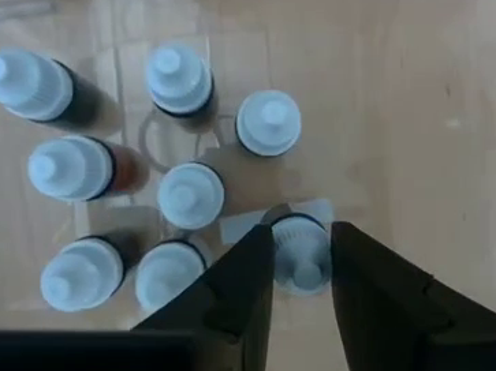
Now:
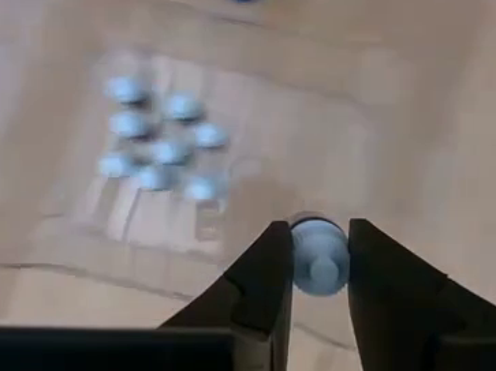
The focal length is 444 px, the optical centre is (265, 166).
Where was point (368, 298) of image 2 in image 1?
on the gripper
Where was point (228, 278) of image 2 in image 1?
on the gripper
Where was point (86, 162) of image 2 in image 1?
[16, 279]
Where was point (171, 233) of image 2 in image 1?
hidden
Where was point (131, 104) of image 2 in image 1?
[63, 116]
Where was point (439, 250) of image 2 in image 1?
out of view
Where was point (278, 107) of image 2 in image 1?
[370, 10]
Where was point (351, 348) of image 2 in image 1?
on the gripper
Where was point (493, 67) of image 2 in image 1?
out of view
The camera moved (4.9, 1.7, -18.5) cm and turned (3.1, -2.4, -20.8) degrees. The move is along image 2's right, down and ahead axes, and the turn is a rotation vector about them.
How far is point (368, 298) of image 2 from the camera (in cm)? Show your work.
In image 1: it moves with the camera, so can't triangulate
Depth by eye ≈ 7.0 cm
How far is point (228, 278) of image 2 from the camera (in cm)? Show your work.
In image 1: it moves with the camera, so can't triangulate
Depth by eye ≈ 7.2 cm
